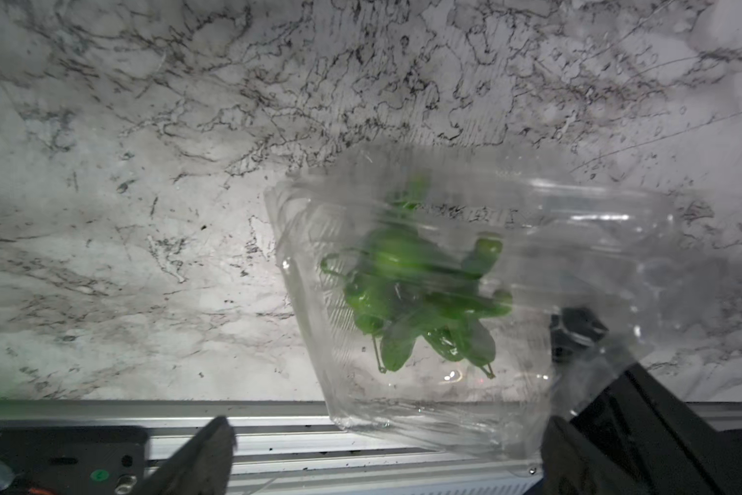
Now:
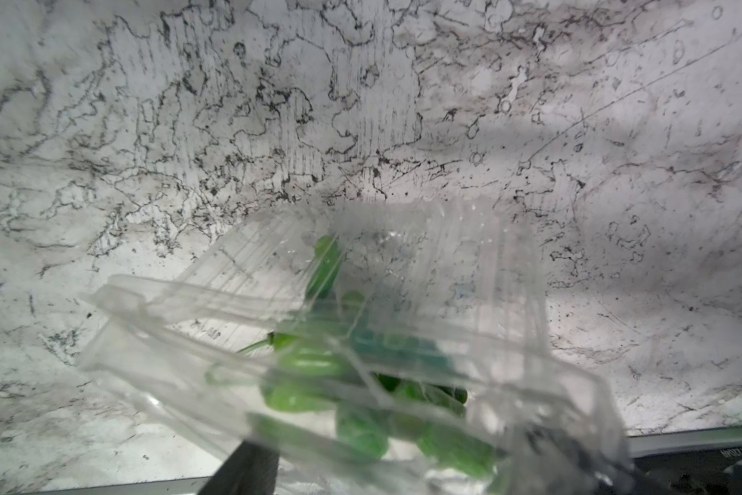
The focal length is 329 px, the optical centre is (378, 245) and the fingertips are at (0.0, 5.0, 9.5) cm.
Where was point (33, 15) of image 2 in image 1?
out of view
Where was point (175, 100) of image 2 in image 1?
[345, 64]
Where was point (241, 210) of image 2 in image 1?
[363, 164]
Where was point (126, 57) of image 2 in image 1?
[320, 19]
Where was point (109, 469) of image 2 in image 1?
[161, 383]
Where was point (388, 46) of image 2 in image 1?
[501, 71]
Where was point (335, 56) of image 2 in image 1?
[466, 67]
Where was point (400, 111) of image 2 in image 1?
[495, 120]
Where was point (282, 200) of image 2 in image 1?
[395, 164]
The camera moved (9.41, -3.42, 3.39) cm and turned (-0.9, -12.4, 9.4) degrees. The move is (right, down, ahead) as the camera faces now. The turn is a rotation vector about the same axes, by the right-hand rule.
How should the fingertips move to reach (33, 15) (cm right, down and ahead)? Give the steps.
Same point in image 1: out of view, so can't triangulate
Depth by eye ≈ 12.7 cm
Right of the camera ≈ -13.4 cm
Down from the camera ≈ -8.3 cm
Offset = (right, down, depth) - fingertips = (-13.4, -8.3, 12.7) - (0.0, 5.0, 9.5) = (-13.4, -13.3, 3.2) cm
Between the fingers? no
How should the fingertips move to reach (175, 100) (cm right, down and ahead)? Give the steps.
Same point in image 1: (345, 64)
Lens distortion: small
Corrected for the turn = (345, 64) rotated by (0.9, 12.4, -9.4) degrees = (386, 61)
Parallax in x = 386 - 175 = 211 px
Pixels from centre = 386 - 378 = 8 px
Depth = (focal length · move right - pixels from centre · move ahead) / parallax = (329 · 9.41 - 8 · 3.39) / 211 = (3095.89 - 27.12) / 211 = 3068.77 / 211 = 14.5 cm
Right of the camera ≈ -9.0 cm
Down from the camera ≈ -6.0 cm
Offset = (right, down, depth) - fingertips = (-9.0, -6.0, 14.5) - (0.0, 5.0, 9.5) = (-9.0, -11.0, 5.0) cm
Between the fingers? no
